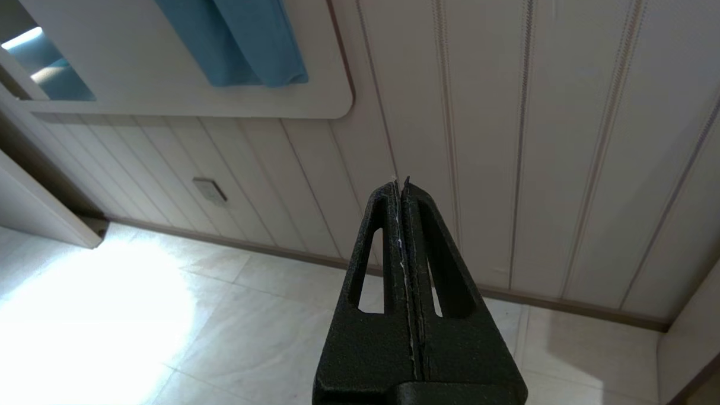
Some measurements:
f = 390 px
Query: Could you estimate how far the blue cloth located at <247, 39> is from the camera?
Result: Roughly 595 mm.
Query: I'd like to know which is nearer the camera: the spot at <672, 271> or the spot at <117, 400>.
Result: The spot at <672, 271>.
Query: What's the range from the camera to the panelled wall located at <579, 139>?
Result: Roughly 554 mm.
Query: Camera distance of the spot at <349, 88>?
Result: Roughly 635 mm.
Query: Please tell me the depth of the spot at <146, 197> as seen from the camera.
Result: Roughly 1285 mm.
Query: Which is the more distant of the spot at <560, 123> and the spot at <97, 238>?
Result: The spot at <97, 238>.
